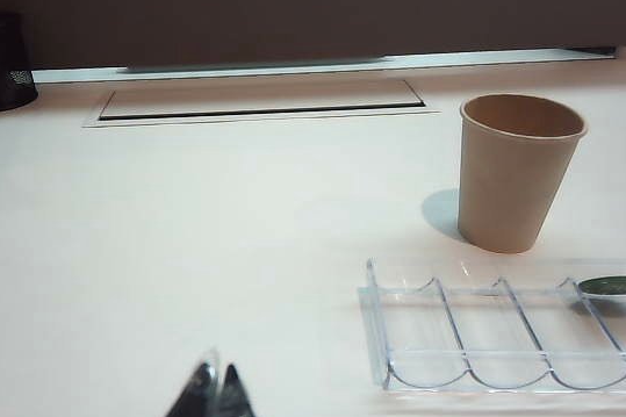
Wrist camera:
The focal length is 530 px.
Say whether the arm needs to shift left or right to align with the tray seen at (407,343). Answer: Right
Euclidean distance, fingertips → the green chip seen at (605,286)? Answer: 30.4cm
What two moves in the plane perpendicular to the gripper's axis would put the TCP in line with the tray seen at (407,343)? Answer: Right 8.7cm; down 14.7cm
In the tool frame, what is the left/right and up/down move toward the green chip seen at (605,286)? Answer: Right 20.8cm; down 13.0cm
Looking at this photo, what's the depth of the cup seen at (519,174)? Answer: 33.5cm
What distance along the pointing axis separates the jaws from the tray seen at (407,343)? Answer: 15.0cm
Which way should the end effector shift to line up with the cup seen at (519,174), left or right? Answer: Right
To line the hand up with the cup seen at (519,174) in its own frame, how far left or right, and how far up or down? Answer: Right 16.7cm; down 8.3cm
